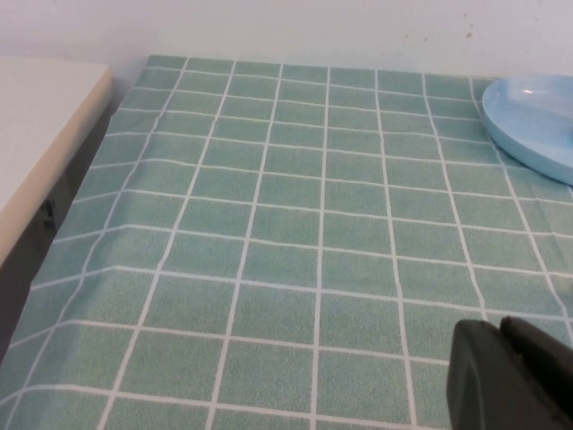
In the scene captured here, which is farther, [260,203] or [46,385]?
[260,203]

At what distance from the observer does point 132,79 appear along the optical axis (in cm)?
62.6

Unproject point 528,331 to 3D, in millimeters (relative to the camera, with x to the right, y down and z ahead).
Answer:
(46, 21, 106)

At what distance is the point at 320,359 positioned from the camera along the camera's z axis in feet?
0.980

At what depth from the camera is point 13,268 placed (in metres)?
0.418

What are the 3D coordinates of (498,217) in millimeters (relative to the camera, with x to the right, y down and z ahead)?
(159, -2, 414)

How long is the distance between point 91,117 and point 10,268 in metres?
0.192

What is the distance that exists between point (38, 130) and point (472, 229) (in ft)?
1.213

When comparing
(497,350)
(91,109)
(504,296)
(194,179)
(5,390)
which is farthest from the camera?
(91,109)

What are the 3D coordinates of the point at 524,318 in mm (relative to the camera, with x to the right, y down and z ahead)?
(144, 60, 336)

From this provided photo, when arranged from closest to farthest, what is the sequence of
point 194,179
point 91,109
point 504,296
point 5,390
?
point 5,390, point 504,296, point 194,179, point 91,109

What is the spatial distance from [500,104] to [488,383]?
51.5 centimetres

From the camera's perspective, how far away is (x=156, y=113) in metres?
0.512

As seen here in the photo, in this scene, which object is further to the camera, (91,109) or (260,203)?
(91,109)

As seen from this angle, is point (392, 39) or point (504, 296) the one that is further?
point (392, 39)

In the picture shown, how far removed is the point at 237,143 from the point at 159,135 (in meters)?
0.069

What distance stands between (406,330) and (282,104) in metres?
0.292

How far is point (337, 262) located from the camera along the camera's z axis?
14.18 inches

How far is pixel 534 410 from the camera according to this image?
7.8cm

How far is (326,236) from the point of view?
14.96 inches

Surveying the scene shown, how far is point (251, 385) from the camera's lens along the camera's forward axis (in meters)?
0.284

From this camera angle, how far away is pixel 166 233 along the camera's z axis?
374 millimetres

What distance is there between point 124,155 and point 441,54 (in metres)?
0.360
